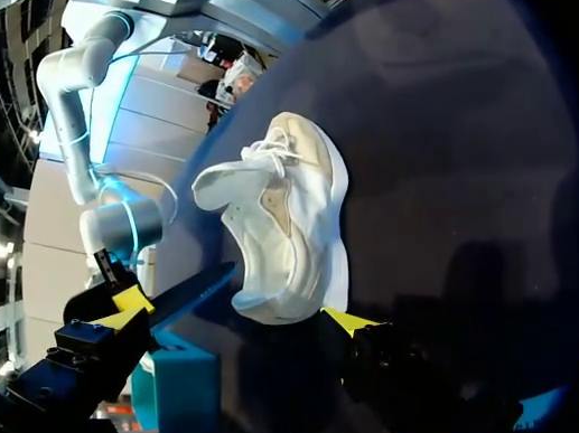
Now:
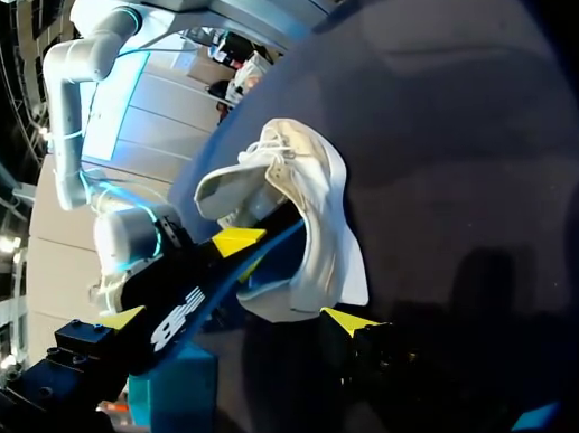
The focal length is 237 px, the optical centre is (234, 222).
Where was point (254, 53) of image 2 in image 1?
[244, 52]
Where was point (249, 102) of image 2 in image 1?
[242, 106]
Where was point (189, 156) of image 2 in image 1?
[182, 157]
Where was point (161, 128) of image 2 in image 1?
[153, 129]
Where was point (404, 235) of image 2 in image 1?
[395, 240]
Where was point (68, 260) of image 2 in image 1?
[63, 264]
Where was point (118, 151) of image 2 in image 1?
[109, 154]
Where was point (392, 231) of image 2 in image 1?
[384, 236]
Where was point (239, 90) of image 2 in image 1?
[228, 89]
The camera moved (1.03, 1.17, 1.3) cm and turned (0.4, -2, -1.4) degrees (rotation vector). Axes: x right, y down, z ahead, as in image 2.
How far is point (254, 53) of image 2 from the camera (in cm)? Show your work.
Match in image 1: (244, 52)
Lens distortion: too large to triangulate
Depth by eye ≈ 195.8 cm
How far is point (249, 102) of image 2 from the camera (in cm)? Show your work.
Match in image 1: (242, 106)
Lens distortion: too large to triangulate
Depth by eye ≈ 54.7 cm
